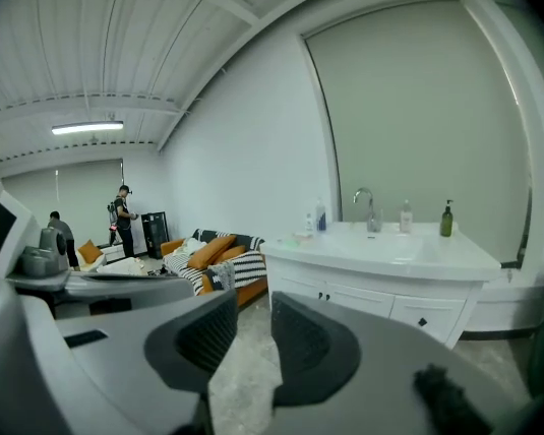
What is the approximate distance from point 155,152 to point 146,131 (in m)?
0.71

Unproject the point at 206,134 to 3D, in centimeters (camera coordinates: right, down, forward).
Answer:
(-89.8, -117.7, 186.8)

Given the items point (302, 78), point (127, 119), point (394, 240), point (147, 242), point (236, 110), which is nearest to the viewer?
point (394, 240)

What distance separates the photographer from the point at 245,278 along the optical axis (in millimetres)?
1182

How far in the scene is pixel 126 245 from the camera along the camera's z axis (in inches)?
87.89

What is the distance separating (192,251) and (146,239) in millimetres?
1950

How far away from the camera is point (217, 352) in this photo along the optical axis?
7.3 centimetres

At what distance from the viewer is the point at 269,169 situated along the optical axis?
132.1 centimetres

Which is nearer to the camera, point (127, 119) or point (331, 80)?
point (331, 80)

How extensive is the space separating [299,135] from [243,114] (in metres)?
0.74

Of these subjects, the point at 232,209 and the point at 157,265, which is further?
the point at 157,265

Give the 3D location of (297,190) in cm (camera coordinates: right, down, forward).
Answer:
(20.1, -21.1, 119.0)

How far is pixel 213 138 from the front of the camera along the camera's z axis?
179.3cm

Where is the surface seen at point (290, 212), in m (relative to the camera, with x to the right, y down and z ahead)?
(0.152, -0.037, 1.264)

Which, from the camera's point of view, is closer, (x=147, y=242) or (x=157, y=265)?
(x=157, y=265)

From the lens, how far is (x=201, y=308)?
7.2cm

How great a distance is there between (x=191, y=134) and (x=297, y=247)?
2551 millimetres

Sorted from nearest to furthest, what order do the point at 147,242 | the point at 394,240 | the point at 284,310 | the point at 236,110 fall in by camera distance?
the point at 284,310, the point at 394,240, the point at 236,110, the point at 147,242

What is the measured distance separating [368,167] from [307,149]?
0.46 metres

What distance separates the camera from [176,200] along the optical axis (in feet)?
9.72

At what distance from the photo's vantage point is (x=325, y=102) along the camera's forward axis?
1061 millimetres

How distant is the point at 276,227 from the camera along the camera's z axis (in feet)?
4.54

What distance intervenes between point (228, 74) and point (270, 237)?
2.05 metres
